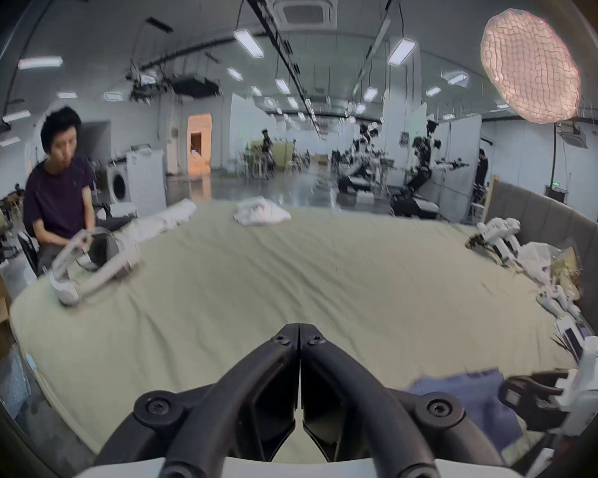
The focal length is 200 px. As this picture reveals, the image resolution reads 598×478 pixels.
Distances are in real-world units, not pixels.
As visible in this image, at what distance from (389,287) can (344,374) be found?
17.35 inches

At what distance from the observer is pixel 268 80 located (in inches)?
227.80

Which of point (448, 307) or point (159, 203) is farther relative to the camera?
point (159, 203)

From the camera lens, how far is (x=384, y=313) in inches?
14.45

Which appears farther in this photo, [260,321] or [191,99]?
[191,99]

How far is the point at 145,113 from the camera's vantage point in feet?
15.303

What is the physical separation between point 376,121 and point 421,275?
7434 mm

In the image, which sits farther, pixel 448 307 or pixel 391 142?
pixel 391 142

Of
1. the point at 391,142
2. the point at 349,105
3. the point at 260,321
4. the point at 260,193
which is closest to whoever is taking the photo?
the point at 260,321

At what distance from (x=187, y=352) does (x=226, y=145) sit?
7127 millimetres

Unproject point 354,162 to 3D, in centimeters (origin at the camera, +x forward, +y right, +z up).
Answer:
(390.7, 115.6, 159.9)

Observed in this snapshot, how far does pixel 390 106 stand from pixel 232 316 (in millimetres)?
6518

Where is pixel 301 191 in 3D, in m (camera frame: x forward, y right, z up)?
(4.193, 0.045, 1.015)

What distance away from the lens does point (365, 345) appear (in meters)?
0.295

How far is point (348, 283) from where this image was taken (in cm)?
46.1

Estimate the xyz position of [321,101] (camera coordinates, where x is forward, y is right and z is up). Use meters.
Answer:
(6.279, 0.809, 5.098)

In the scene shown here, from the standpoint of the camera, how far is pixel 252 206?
2.785 feet

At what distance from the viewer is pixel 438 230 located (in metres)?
0.894

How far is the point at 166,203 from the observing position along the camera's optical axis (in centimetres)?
228.9

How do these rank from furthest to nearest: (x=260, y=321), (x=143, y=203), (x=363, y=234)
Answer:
(x=143, y=203), (x=363, y=234), (x=260, y=321)

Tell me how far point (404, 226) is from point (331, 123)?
22.808 feet

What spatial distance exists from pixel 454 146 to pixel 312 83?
5919 mm

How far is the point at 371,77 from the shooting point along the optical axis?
497.9 centimetres
